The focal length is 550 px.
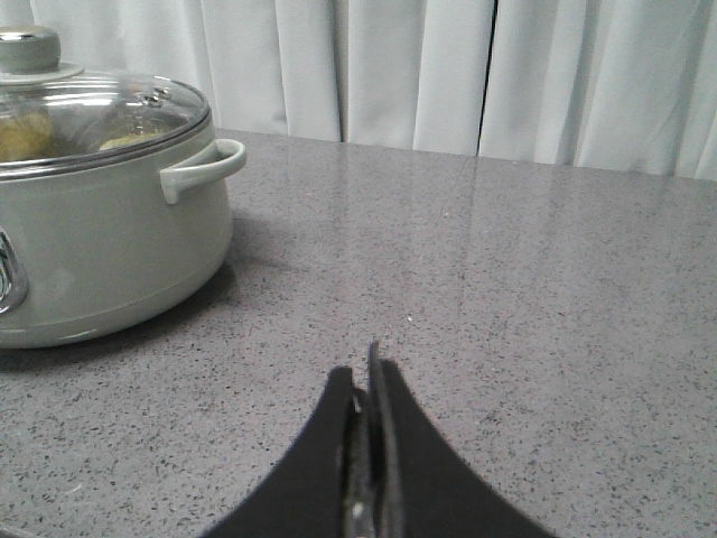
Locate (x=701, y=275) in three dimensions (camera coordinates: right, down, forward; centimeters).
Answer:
(30.5, 1.7, 48.9)

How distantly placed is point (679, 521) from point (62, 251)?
0.372 metres

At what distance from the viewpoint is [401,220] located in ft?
1.920

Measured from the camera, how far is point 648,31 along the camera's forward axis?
0.634 meters

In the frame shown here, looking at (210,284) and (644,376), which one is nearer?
(644,376)

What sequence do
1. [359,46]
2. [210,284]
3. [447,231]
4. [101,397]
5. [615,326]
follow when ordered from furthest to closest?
[359,46], [447,231], [210,284], [615,326], [101,397]

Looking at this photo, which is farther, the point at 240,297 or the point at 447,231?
the point at 447,231

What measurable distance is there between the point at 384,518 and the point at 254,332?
0.340 m

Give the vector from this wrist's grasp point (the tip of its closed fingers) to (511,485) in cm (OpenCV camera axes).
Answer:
(8.0, 9.0, 17.9)

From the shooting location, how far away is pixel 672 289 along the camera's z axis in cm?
46.8

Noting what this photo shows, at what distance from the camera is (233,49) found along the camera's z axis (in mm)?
800

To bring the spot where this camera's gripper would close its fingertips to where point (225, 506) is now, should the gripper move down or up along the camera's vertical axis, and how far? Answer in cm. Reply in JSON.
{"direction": "down", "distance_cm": 9.5}

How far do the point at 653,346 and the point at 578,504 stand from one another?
0.163m

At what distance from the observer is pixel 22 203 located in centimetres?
32.0

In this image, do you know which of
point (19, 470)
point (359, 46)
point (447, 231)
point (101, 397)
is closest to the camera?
point (19, 470)

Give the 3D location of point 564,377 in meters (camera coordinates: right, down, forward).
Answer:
(0.140, 0.081, 0.371)

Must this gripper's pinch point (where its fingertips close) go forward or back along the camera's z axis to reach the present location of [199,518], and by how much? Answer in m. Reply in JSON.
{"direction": "forward", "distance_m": 0.161}

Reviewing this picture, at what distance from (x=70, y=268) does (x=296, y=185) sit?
0.351 metres

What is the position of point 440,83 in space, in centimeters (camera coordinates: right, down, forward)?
(11.4, -22.9, 73.5)

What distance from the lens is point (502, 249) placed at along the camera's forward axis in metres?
0.529

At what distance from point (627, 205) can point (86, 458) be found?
1.891ft

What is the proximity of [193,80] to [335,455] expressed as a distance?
0.855 m

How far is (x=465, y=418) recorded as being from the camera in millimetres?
337

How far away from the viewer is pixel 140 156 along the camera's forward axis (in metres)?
0.351

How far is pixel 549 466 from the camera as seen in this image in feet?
1.005

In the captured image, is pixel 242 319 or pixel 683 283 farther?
pixel 683 283

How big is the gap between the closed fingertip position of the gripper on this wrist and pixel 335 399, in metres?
0.022
